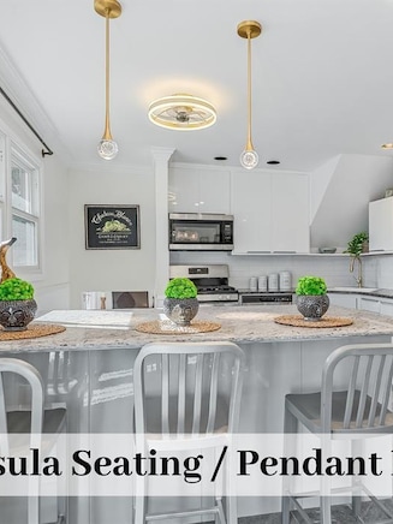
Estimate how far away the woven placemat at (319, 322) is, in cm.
175.5
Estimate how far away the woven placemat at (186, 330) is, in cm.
162.3
